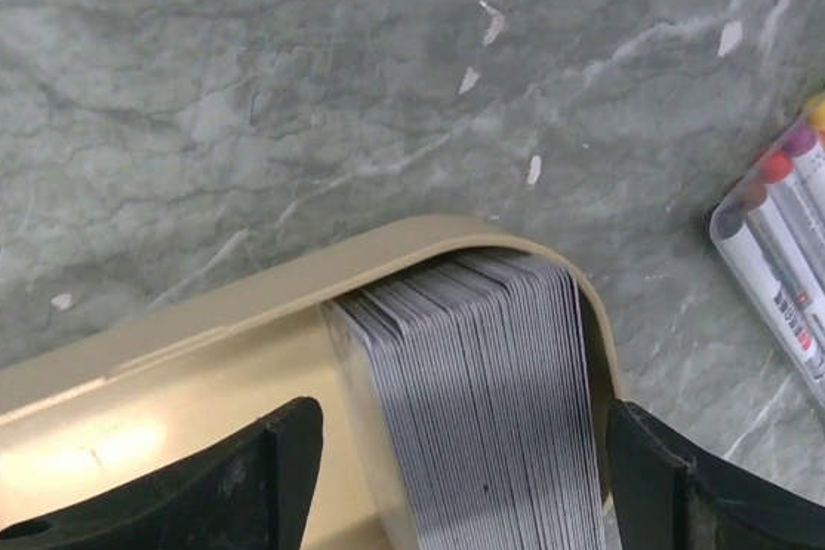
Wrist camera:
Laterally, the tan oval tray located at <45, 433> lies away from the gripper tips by 0.11 m left.
